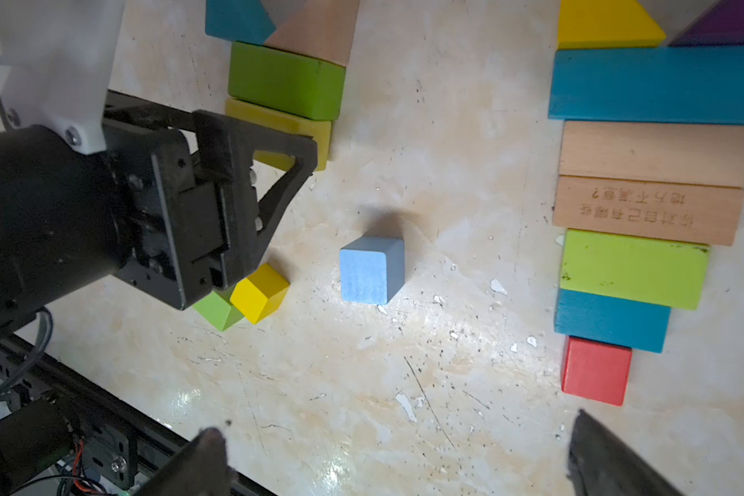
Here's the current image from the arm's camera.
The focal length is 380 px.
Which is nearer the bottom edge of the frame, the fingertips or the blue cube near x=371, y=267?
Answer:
The fingertips
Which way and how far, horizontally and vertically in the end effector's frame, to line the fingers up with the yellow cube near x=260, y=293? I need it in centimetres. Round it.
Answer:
Left 10 cm / down 6 cm
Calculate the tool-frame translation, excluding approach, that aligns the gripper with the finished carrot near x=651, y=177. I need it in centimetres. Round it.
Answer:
Right 12 cm / up 3 cm
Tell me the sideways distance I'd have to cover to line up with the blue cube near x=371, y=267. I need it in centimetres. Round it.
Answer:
Left 2 cm
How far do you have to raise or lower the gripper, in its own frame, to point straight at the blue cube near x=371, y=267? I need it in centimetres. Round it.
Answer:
Down 3 cm
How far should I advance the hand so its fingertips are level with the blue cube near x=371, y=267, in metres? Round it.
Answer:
Roughly 0.13 m
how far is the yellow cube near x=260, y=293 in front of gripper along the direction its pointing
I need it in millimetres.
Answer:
Roughly 150 mm
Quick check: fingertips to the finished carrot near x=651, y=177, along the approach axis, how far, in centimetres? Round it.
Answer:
Roughly 11 cm
